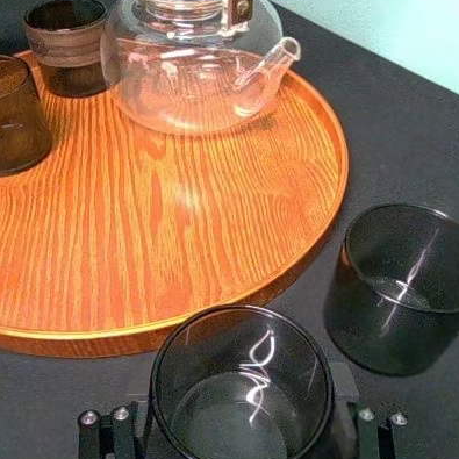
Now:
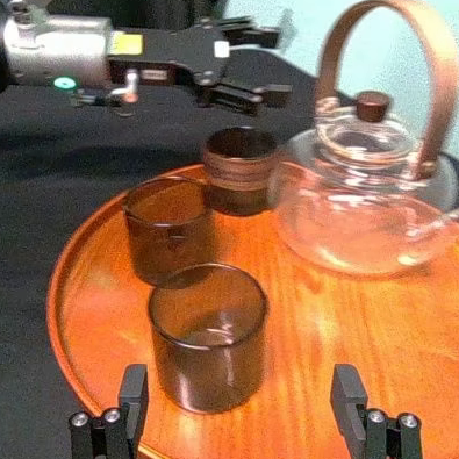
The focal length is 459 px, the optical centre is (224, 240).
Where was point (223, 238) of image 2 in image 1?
[63, 121]
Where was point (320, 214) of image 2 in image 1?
[152, 76]
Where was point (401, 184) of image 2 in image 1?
[223, 31]
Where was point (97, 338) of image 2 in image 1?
out of view
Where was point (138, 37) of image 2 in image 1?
out of view
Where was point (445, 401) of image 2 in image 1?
[277, 233]
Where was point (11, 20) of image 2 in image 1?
out of view
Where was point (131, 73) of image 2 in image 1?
out of view
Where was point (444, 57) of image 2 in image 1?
out of view
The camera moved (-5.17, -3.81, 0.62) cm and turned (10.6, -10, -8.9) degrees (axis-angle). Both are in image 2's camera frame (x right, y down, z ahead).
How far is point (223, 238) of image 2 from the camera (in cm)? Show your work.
Same point in image 1: (63, 121)
Lens distortion: small
With the camera's turn undone = (63, 121) rotated by (-10.6, 10, 8.9) degrees = (164, 196)
Shift in x = 164 − 223 = -59 px
Pixels from centre = 164 − 224 = -60 px
Depth = (focal length × move right − pixels from centre × move ahead) ÷ shift = (459 × (-5.17) − (-60) × 0.62) ÷ (-59) = (-2373.03 − (-37.2)) ÷ (-59) = -2335.83 ÷ (-59) = 39.6 cm
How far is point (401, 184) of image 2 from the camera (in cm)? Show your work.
Same point in image 1: (223, 31)
Lens distortion: small
With the camera's turn undone = (223, 31) rotated by (-10.6, 10, 8.9) degrees = (326, 132)
Shift in x = 326 − 401 = -75 px
Pixels from centre = 326 − 224 = 102 px
Depth = (focal length × move right − pixels from centre × move ahead) ÷ shift = (459 × (-5.17) − 102 × 0.62) ÷ (-75) = (-2373.03 − 63.24) ÷ (-75) = -2436.27 ÷ (-75) = 32.5 cm
